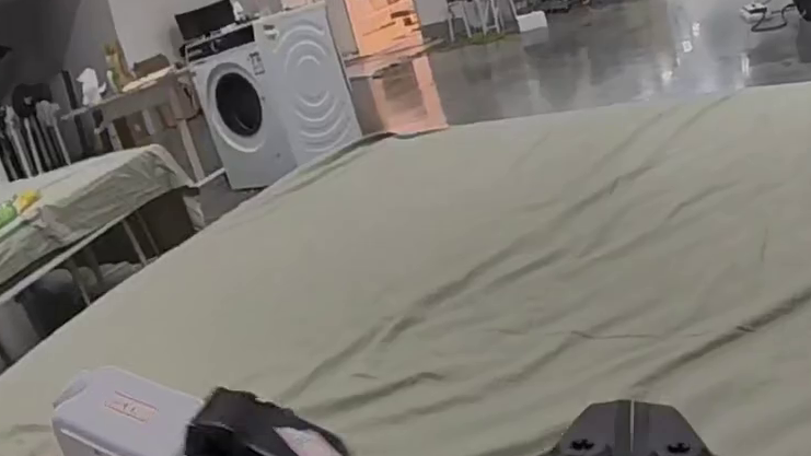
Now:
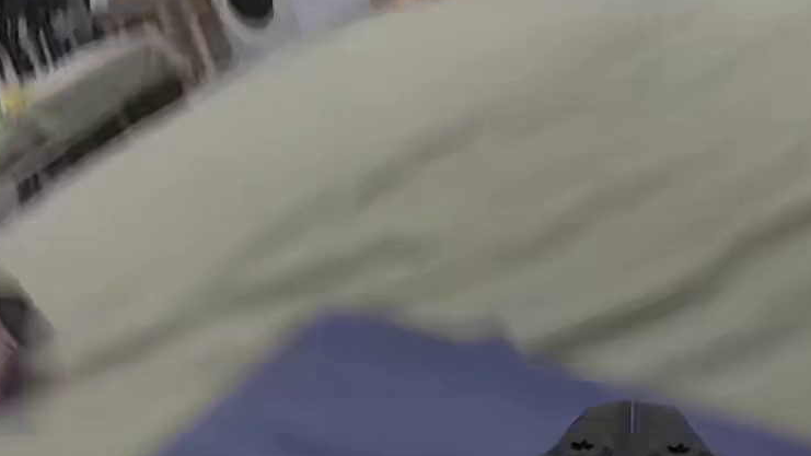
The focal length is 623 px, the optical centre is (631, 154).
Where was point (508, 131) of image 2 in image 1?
[503, 278]
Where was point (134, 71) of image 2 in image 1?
[138, 184]
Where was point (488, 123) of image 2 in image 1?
[487, 269]
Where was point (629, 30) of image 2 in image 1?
[592, 185]
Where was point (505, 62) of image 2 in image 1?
[495, 213]
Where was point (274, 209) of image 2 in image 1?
[330, 334]
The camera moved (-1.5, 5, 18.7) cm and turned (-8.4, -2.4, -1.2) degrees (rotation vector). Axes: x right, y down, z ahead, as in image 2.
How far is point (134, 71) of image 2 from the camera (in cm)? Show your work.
In image 1: (138, 184)
Lens distortion: too large to triangulate
Estimated depth ≈ 138.1 cm
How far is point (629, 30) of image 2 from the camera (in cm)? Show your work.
In image 1: (592, 185)
Lens distortion: small
Without the rotation = (592, 185) rotated by (8.4, 2.4, 1.2) degrees = (618, 93)
Parallax in y = 93 - 30 = 63 px
Pixels from centre = 93 - 154 = -61 px
Depth = (focal length × move down - pixels from centre × move ahead) / parallax = (623 × 5 - (-61) × 18.7) / 63 = (3115 - (-1140.7)) / 63 = 4255.7 / 63 = 67.6 cm
